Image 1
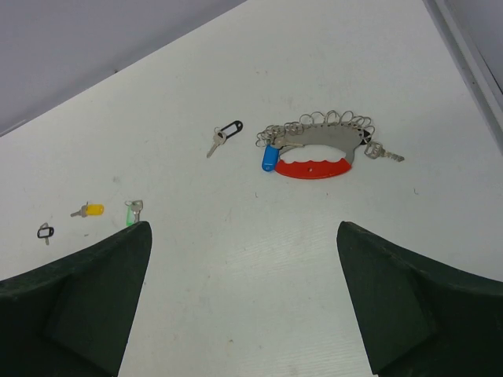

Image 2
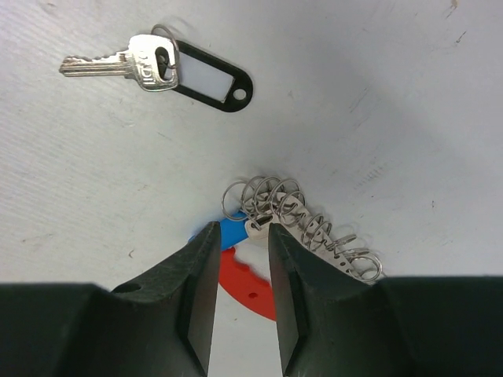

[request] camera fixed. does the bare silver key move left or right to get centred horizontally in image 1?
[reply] left
